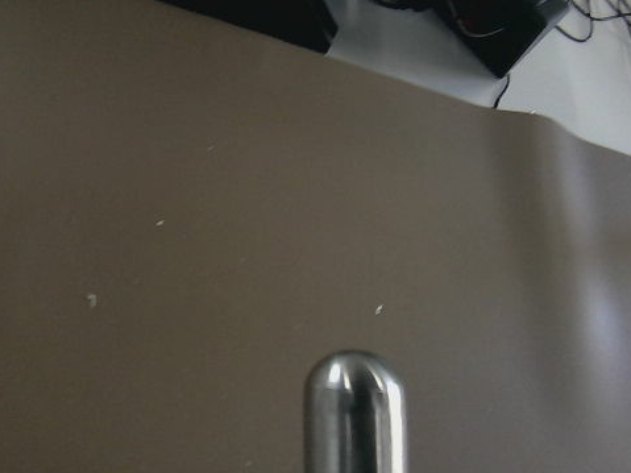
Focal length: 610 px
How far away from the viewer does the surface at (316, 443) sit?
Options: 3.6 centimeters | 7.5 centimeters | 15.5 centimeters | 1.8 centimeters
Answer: 15.5 centimeters
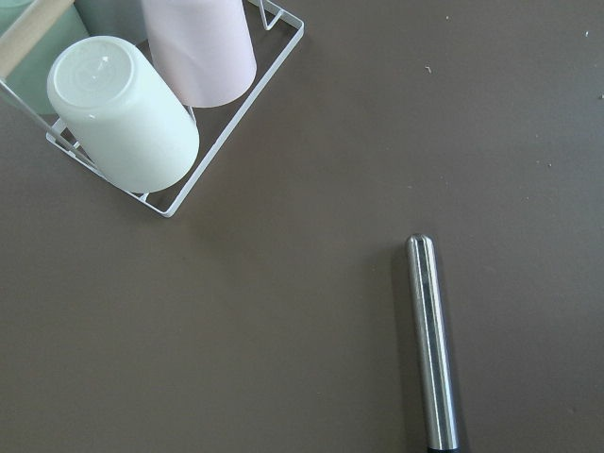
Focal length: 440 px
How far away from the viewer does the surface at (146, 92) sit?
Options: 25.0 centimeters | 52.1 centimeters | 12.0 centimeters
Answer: 25.0 centimeters
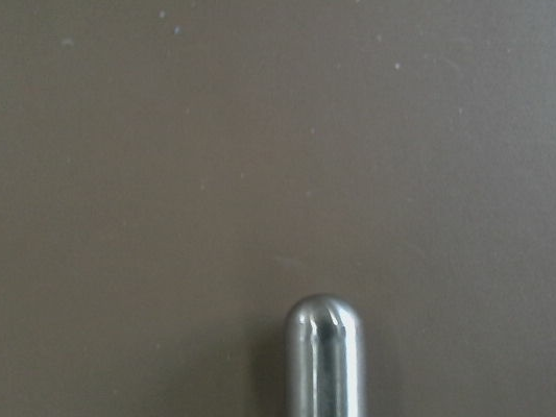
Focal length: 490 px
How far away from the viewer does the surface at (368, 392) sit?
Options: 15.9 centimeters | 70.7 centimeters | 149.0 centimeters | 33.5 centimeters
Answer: 15.9 centimeters
